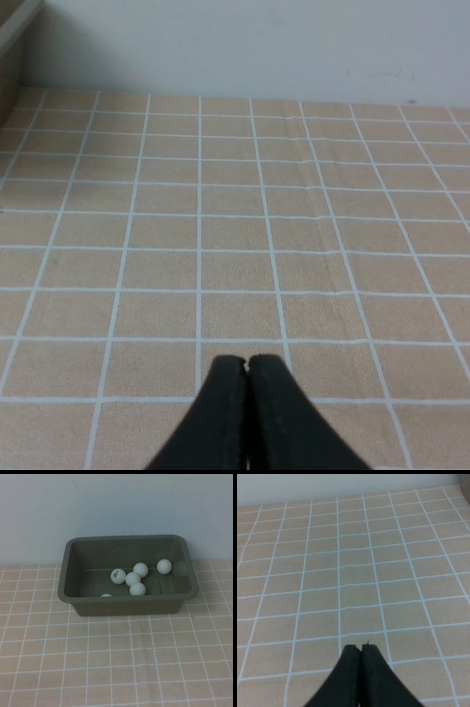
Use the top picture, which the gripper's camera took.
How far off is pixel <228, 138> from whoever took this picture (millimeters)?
Depth: 505 millimeters.
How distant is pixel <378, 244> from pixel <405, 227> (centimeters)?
That's roughly 3.2 centimeters.
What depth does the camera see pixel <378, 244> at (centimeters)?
It's roughly 39.9 centimeters from the lens.
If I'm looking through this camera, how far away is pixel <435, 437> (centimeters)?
28.0 centimeters.
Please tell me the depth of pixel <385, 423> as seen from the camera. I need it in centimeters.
The depth is 28.4 centimeters.
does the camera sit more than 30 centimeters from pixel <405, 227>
Yes
